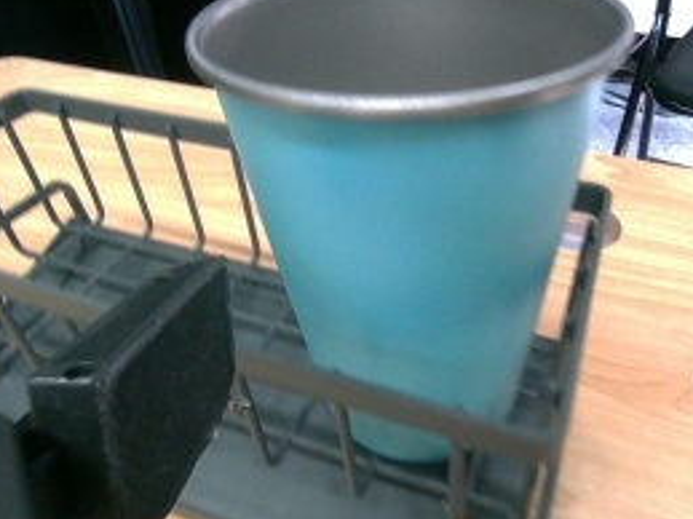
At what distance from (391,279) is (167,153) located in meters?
0.34

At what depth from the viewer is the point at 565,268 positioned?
0.937 ft

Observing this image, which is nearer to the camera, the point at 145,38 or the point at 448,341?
the point at 448,341

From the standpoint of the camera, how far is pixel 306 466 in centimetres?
19.3

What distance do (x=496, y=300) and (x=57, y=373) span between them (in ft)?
0.26

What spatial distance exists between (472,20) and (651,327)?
0.576 feet

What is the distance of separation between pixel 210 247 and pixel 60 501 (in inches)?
10.47

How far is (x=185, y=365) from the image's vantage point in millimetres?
78

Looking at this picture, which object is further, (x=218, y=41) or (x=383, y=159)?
(x=218, y=41)

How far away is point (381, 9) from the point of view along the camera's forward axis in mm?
148

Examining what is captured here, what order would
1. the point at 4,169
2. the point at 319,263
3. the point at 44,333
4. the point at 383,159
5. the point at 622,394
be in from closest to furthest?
the point at 383,159, the point at 319,263, the point at 622,394, the point at 44,333, the point at 4,169

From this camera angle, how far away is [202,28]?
0.389 feet

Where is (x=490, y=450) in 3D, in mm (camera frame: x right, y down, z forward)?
(28, 36, 108)

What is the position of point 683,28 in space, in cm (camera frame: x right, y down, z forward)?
(89.3, -61.5, 144.9)

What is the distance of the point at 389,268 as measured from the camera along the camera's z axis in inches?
4.26

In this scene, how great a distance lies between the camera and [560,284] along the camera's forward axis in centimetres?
27.6

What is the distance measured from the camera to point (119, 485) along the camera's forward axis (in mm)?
65

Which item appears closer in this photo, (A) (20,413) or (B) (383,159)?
(B) (383,159)

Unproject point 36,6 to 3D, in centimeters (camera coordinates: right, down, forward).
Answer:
(-65.0, -53.6, 130.6)

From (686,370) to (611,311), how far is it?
4.2 cm

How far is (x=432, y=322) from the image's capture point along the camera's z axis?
0.12m

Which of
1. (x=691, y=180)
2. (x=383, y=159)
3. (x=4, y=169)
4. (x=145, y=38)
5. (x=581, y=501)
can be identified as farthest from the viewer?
(x=145, y=38)

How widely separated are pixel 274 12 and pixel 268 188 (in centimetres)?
5.0
